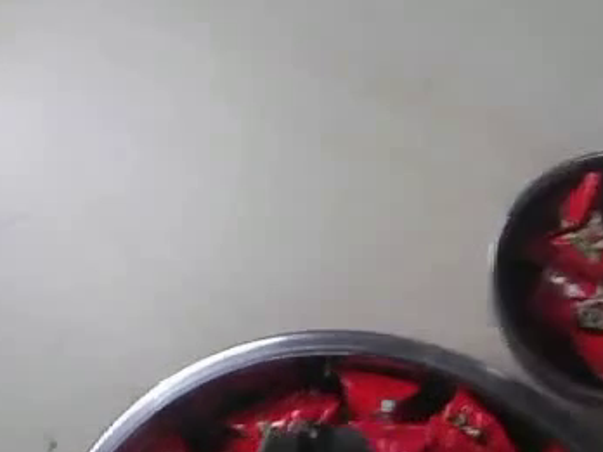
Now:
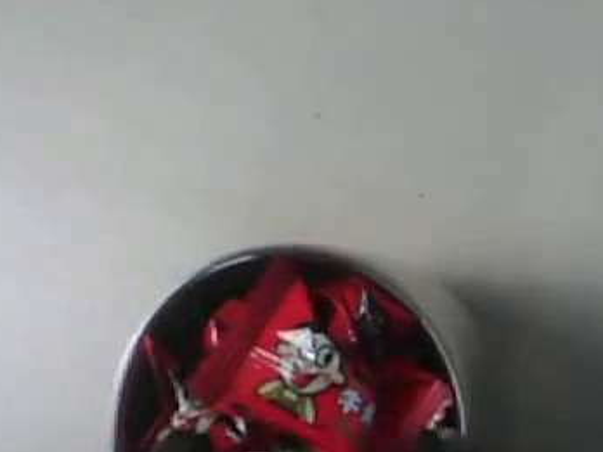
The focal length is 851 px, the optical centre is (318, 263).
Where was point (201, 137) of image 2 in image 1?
[506, 77]
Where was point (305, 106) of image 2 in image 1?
[597, 69]
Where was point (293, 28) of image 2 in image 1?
[600, 7]
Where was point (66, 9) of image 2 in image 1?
out of view
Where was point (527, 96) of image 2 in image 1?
out of view
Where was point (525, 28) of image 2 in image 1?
out of view
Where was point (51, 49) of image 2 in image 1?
out of view
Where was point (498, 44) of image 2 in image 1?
out of view
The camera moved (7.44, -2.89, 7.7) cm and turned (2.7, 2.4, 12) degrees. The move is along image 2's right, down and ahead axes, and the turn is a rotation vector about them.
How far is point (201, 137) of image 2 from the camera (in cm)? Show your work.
Same point in image 1: (506, 77)
Lens distortion: small
With the camera's turn undone = (506, 77) rotated by (-2.7, -2.4, -12) degrees = (430, 89)
Parallax in x = 430 − 201 = 229 px
Pixels from centre = 430 − 318 = 112 px
Depth = (focal length × move right − pixels from centre × move ahead) / parallax = (851 × 7.44 − 112 × 7.7) / 229 = (6331.44 − 862.4) / 229 = 5469.04 / 229 = 23.9 cm
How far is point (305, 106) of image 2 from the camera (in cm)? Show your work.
Same point in image 1: (597, 69)
Lens distortion: small
With the camera's turn undone = (597, 69) rotated by (-2.7, -2.4, -12) degrees = (514, 64)
Parallax in x = 514 − 305 = 209 px
Pixels from centre = 514 − 318 = 196 px
Depth = (focal length × move right − pixels from centre × move ahead) / parallax = (851 × 7.44 − 196 × 7.7) / 209 = (6331.44 − 1509.2) / 209 = 4822.24 / 209 = 23.1 cm
